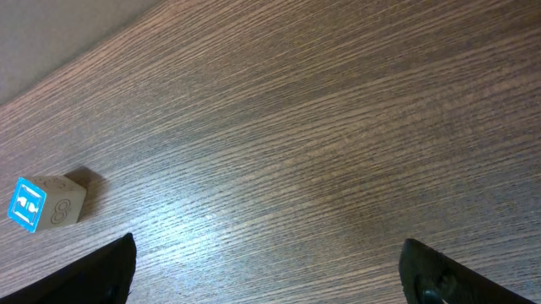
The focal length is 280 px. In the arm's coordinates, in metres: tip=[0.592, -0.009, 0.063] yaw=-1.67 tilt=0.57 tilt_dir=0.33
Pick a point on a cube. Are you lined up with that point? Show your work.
Cube: at (47, 199)
Spot straight below the gripper: (298, 220)
Offset right in the picture ≈ -0.161 m
Offset up in the picture ≈ 0.010 m
Picture right, in the arm's axes = (cos(yaw), sin(yaw)) = (cos(-1.67), sin(-1.67)) = (-0.099, -0.995)
Picture up, in the arm's axes = (-sin(yaw), cos(yaw)) = (0.995, -0.099)
Move = offset right * picture right + offset up * picture up = -0.161 * (-0.099, -0.995) + 0.010 * (0.995, -0.099) = (0.026, 0.159) m
Target = tip + move = (0.592, -0.009) + (0.026, 0.159) = (0.618, 0.150) m
Distance to move = sqrt(0.026^2 + 0.159^2) = 0.161 m
Lined up (within 0.02 m)? 0.161 >= 0.02, so no
